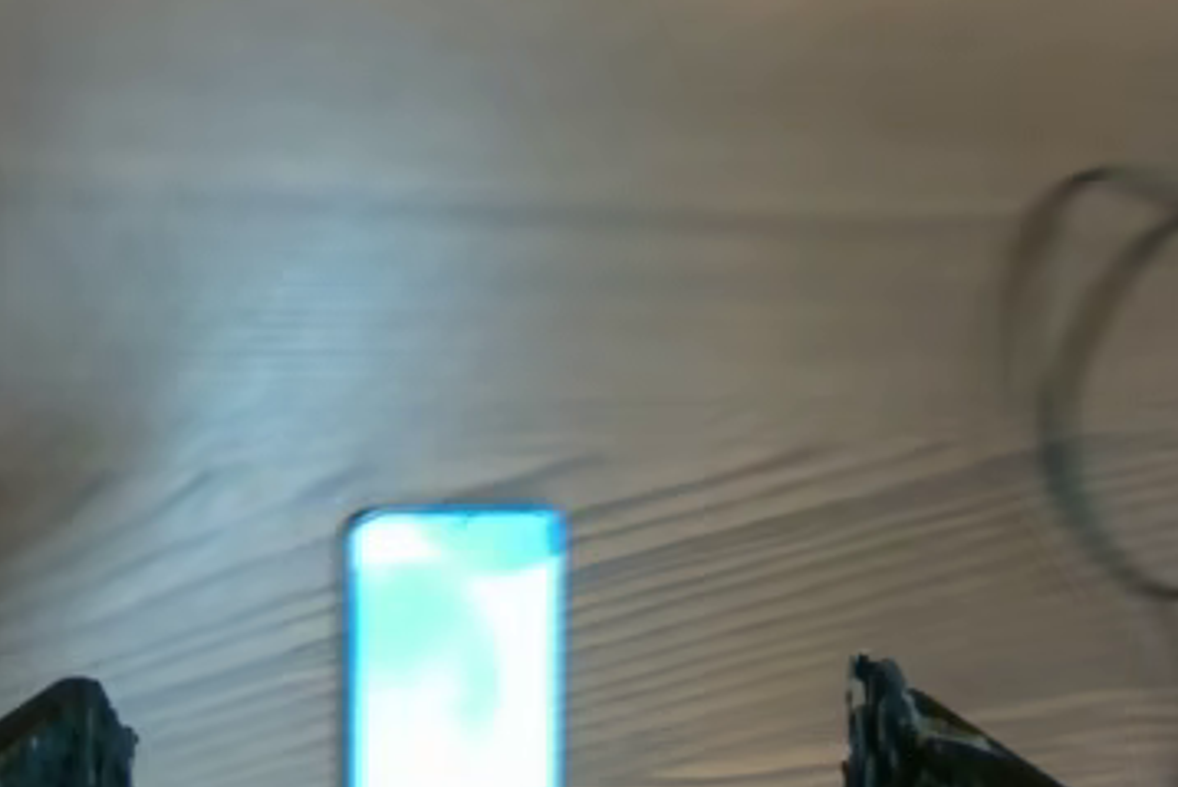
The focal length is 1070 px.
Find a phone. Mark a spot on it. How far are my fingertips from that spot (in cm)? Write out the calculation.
Where the fingertips would meet: at (485, 732), depth ≈ 9.5 cm
Phone: at (462, 564), depth ≈ 36.0 cm
Forward = object depth − fingertip depth = 36.0 − 9.5 = 26.5 cm
Right of the fingertips ≈ -1.1 cm
Down from the fingertips ≈ 3.7 cm
Straight-line distance = √(forward² + right² + down²) = √(26.5² + (-1.1)² + 3.7²) = 26.8 cm
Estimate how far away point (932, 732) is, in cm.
8.3
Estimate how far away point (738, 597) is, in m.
0.413
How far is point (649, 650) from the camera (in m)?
0.398
